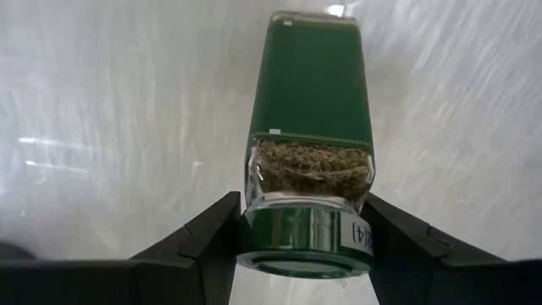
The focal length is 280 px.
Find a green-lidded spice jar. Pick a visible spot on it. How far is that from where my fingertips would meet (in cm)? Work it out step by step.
Where the fingertips would meet: at (298, 203), depth ≈ 11.0 cm
Green-lidded spice jar: at (306, 240), depth ≈ 7.2 cm
Forward = object depth - fingertip depth = 7.2 - 11.0 = -3.8 cm
Right of the fingertips ≈ -0.2 cm
Down from the fingertips ≈ 0.3 cm
Straight-line distance = √(forward² + right² + down²) = √((-3.8)² + (-0.2)² + 0.3²) = 3.8 cm
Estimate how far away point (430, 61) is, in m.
0.150
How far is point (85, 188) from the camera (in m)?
0.195
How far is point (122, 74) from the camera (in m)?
0.155
